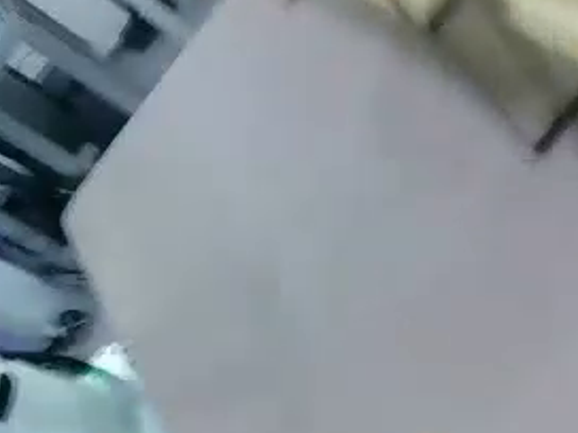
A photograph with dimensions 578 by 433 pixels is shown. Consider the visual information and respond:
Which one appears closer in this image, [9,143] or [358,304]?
[358,304]

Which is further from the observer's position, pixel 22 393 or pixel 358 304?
pixel 22 393

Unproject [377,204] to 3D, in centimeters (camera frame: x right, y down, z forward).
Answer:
(7.1, -1.0, 61.0)

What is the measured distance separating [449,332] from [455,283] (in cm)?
3.6

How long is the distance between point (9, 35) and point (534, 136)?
5.974 ft

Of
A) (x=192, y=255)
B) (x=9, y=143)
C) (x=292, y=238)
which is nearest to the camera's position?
(x=292, y=238)

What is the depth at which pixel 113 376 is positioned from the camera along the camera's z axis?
960 millimetres

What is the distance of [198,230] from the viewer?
750 millimetres

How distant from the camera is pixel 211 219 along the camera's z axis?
747mm

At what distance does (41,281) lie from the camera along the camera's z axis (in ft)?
7.98

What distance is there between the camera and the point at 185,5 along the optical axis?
2.96 meters

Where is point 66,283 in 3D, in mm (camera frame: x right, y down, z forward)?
(-729, 218, 2446)

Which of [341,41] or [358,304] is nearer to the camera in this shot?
[358,304]

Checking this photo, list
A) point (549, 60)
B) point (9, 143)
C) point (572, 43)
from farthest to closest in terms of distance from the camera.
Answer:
point (9, 143)
point (549, 60)
point (572, 43)

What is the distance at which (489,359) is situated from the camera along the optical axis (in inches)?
18.97

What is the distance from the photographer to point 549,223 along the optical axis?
19.64 inches

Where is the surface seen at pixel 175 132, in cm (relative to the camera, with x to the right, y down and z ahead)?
(-12.8, -9.6, 86.5)

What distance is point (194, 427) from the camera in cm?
63.3

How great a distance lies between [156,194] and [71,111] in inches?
79.51

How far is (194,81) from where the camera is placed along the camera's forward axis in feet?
2.90

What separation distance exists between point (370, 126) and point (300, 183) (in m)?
0.08

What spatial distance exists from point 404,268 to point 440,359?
0.08m

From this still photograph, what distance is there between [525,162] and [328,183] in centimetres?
18.5
